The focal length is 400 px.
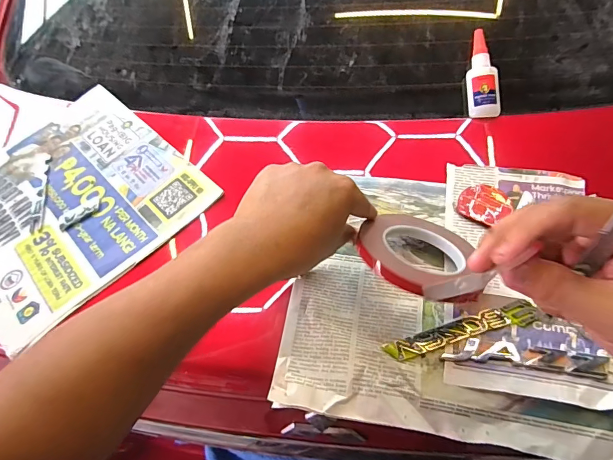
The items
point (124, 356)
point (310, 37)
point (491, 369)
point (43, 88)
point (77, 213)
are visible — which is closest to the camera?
point (124, 356)

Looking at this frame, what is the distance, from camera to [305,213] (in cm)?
30.3

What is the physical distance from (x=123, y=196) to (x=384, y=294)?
348 millimetres

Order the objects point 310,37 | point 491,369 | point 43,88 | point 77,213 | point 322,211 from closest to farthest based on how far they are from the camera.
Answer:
point 322,211 < point 491,369 < point 77,213 < point 310,37 < point 43,88

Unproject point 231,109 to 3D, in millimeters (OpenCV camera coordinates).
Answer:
(-107, -173, 575)

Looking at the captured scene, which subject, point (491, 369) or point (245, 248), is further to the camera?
point (491, 369)

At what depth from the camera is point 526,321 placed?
1.200 ft

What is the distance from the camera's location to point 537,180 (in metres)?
0.45

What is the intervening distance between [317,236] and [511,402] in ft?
0.72

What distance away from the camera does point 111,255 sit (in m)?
0.46

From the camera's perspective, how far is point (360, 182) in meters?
0.48

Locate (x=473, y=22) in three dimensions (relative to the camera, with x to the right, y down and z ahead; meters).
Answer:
(0.230, -0.285, 0.540)

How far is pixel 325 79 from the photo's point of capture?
557 mm

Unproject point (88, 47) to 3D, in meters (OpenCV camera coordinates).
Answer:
(-0.349, -0.293, 0.651)

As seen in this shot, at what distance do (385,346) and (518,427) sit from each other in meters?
0.12

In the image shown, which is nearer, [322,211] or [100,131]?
[322,211]

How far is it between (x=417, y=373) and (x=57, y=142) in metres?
0.58

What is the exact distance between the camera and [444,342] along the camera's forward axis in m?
0.36

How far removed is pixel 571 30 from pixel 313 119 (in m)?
0.38

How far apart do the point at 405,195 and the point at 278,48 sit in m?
0.29

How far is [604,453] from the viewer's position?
0.31 m

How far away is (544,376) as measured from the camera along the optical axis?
33.8 centimetres

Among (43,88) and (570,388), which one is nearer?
(570,388)
